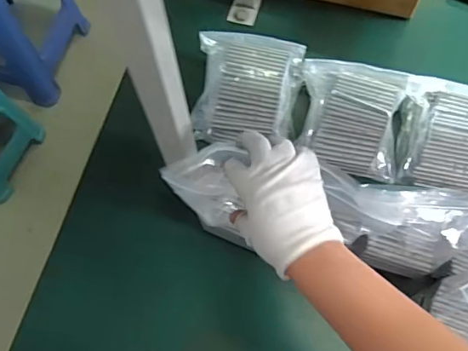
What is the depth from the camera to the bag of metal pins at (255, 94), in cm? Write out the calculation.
Edge pixels: (203, 87), (300, 87)
Physical size parallel to the image plane ≈ 13.2 cm
Apparent size = 300 − 203 = 97 px
Focal length ≈ 480 px
Distance = focal length × physical size ÷ apparent size = 480 × 13.2 ÷ 97 = 65.3 cm
